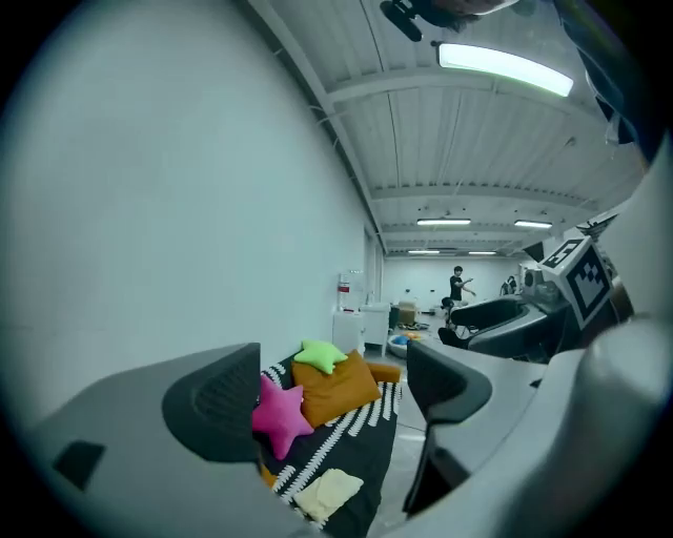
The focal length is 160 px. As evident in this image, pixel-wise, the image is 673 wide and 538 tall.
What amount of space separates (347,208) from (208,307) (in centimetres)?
199.0

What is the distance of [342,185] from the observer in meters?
1.95

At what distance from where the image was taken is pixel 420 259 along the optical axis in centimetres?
487.3

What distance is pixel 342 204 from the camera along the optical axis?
1930mm

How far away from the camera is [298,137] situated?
1.01 m

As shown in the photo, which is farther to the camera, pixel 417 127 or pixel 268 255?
pixel 417 127

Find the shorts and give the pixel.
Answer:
[327,494]

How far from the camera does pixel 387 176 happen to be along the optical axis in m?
2.42

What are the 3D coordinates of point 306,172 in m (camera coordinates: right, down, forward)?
(-0.234, -0.756, 1.155)

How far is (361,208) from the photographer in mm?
2884

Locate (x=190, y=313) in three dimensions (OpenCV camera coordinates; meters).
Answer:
(-0.525, 0.168, 0.449)

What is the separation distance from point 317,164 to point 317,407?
5.983 ft

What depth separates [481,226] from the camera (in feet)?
11.08

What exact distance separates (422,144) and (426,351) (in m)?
2.58

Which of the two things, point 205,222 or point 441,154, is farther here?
point 441,154

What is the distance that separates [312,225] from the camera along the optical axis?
128.0 cm

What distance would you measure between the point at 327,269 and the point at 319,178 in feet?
2.86

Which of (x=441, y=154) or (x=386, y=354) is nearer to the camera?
(x=441, y=154)
